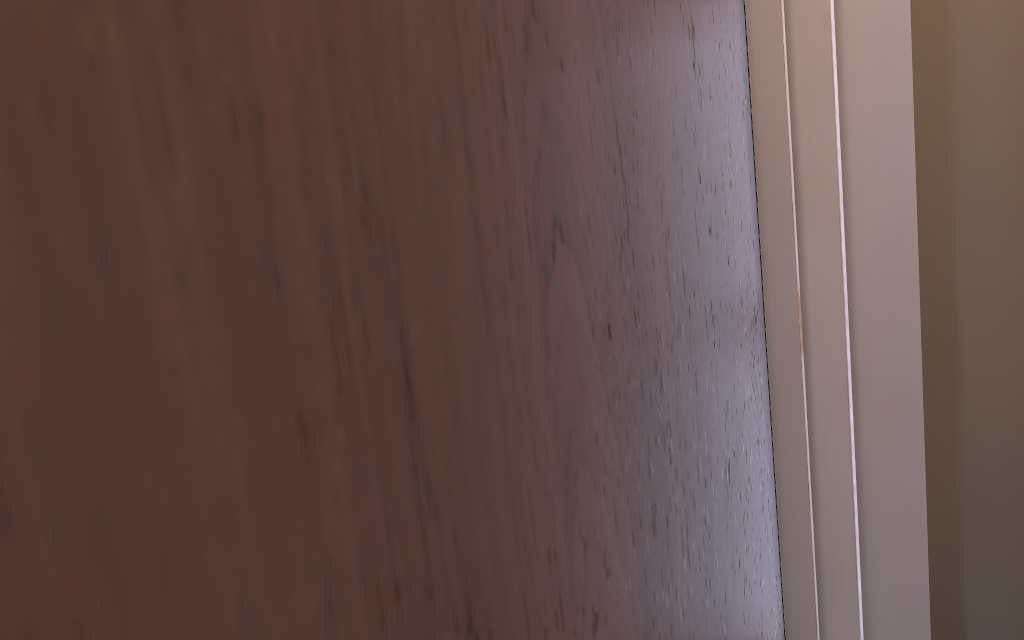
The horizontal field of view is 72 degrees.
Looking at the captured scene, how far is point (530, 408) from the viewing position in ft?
0.80

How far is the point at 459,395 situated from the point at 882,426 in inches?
21.16

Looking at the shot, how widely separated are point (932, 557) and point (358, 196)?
3.204 ft

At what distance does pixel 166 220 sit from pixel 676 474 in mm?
316

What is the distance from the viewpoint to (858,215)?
596 mm

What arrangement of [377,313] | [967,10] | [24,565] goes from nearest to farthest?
[24,565] → [377,313] → [967,10]

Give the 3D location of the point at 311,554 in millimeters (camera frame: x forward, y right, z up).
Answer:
(154, -44, -51)

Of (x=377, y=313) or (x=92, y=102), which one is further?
(x=377, y=313)

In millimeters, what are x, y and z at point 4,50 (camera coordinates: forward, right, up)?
(105, -75, 40)

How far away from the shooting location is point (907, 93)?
1.849ft

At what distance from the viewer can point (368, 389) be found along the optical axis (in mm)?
172

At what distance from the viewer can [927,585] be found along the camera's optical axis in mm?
622

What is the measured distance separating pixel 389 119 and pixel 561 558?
6.60 inches

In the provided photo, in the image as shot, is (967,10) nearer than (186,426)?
No

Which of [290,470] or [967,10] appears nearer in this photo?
[290,470]

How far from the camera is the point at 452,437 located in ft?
0.66

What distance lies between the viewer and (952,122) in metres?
0.80

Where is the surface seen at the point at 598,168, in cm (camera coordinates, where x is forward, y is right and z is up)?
(30.1, 3.7, 6.5)

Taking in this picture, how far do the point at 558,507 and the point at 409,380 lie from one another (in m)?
0.10

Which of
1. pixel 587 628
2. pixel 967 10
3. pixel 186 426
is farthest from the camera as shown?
pixel 967 10

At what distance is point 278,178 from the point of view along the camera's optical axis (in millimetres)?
149

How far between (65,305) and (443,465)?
10.9 centimetres

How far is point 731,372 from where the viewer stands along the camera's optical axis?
503 millimetres
